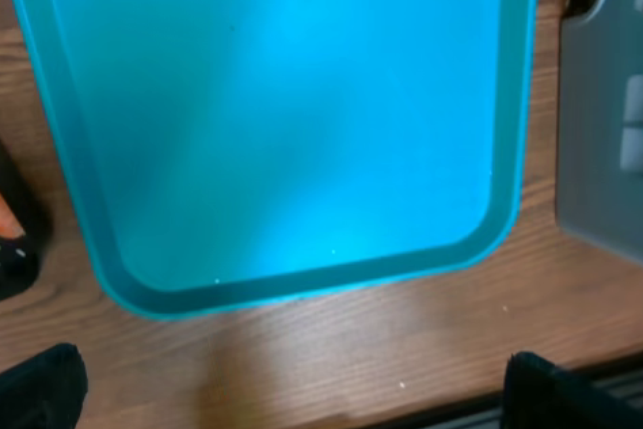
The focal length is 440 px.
The Euclidean distance from the gripper fingertips to the grey dish rack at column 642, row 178 is 28.3 centimetres.
